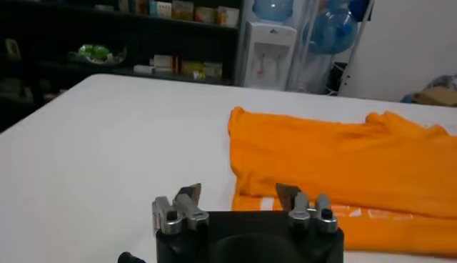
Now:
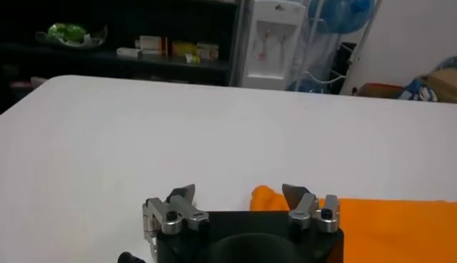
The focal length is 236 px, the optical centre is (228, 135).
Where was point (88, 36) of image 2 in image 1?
[110, 54]
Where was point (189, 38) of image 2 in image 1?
[197, 57]
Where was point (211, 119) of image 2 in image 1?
[198, 102]
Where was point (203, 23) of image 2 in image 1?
[210, 45]
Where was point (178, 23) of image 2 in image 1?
[188, 45]
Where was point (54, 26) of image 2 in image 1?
[83, 46]
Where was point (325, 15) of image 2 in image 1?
[315, 38]
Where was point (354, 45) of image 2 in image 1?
[345, 64]
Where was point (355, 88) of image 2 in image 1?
hidden
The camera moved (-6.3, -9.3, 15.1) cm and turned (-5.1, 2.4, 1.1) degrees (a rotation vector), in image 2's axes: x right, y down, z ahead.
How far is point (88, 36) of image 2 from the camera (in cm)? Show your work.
In image 1: (110, 54)
Lens distortion: small
Corrected for the turn = (110, 54) rotated by (5.1, -2.4, -1.1) degrees = (91, 30)
Parallax in y = 30 − 36 = -6 px, too small to triangulate
Estimated depth ≈ 135.1 cm
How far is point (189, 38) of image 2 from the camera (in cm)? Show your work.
In image 1: (197, 57)
Lens distortion: small
Corrected for the turn = (197, 57) rotated by (5.1, -2.4, -1.1) degrees = (184, 33)
Parallax in x = 184 − 189 = -5 px, too small to triangulate
Estimated depth ≈ 162.9 cm
